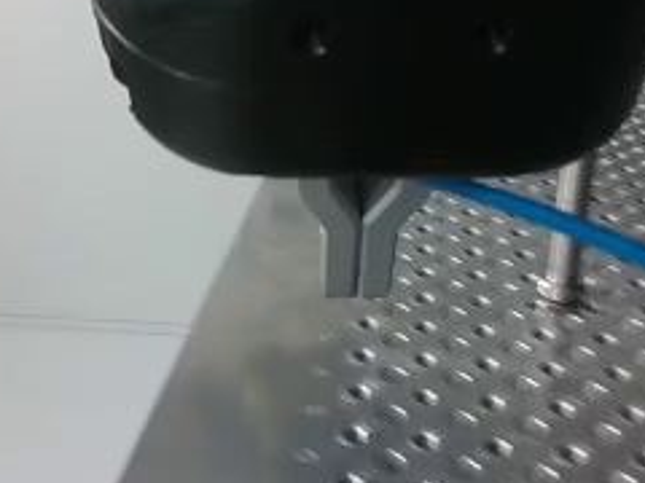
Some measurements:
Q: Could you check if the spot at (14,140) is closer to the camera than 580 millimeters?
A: No.
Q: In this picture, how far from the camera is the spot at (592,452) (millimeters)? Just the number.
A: 231
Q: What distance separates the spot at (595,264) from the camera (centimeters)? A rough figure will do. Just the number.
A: 33
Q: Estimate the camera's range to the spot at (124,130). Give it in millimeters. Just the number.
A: 1311
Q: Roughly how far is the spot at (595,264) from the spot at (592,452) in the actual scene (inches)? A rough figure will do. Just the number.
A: 5
